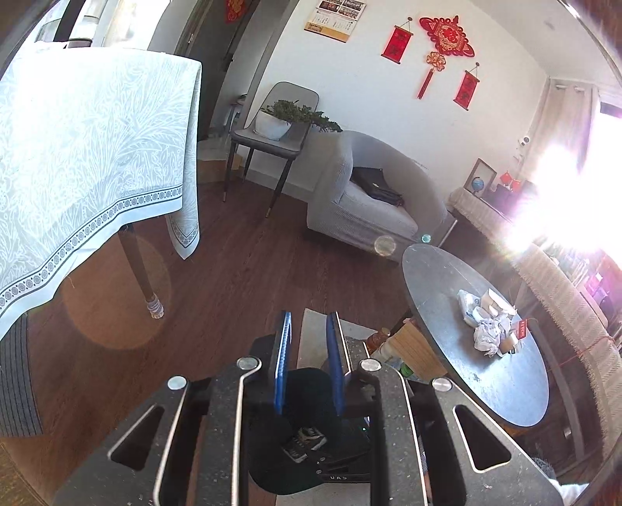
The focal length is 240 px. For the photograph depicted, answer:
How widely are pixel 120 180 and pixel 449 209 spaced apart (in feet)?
6.713

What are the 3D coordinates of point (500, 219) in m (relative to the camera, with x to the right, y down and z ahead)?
(1.188, -0.239, 1.116)

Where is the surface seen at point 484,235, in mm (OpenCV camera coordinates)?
(1137, -143, 1234)

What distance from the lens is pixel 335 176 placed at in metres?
1.086

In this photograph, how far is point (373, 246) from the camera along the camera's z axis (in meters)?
1.295

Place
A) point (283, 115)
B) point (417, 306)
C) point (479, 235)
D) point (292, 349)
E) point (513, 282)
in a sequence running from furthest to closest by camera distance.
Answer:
point (479, 235)
point (513, 282)
point (283, 115)
point (292, 349)
point (417, 306)

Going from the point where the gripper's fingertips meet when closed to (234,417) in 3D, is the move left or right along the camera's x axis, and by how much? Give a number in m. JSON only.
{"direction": "left", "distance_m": 0.021}

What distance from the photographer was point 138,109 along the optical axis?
221 mm

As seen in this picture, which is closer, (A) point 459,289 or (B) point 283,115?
(A) point 459,289

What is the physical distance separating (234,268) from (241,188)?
34.11 inches

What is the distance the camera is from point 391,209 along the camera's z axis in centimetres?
127.2

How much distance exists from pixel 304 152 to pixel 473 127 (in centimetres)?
136.4

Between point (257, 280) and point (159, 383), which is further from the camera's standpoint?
point (257, 280)

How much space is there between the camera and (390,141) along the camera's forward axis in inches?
59.58

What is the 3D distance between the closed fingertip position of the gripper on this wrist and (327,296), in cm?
95.5

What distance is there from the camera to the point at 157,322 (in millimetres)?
640

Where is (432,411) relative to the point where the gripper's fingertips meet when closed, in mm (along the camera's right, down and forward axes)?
(42, 17, -70)

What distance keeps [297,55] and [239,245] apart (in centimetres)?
138.6

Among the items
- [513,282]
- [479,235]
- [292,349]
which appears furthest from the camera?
[479,235]

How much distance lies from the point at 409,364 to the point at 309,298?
61.7 cm

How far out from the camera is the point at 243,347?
715 millimetres

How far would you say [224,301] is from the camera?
0.827 m

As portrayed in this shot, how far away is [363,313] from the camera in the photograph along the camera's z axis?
1.063 m

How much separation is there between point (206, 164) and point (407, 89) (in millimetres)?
1553

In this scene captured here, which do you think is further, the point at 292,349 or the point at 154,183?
the point at 292,349

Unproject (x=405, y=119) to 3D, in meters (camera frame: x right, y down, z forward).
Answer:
(0.697, -0.995, 1.406)

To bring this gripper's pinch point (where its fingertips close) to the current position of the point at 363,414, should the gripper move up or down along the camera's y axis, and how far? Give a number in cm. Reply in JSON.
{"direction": "down", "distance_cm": 2.0}
